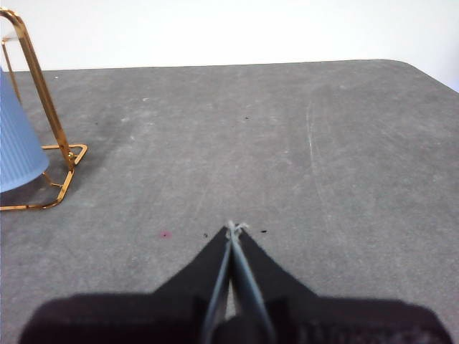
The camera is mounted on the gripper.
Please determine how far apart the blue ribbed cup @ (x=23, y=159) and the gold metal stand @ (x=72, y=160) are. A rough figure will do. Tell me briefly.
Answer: The estimated distance from the gold metal stand @ (x=72, y=160) to the blue ribbed cup @ (x=23, y=159) is 9cm.
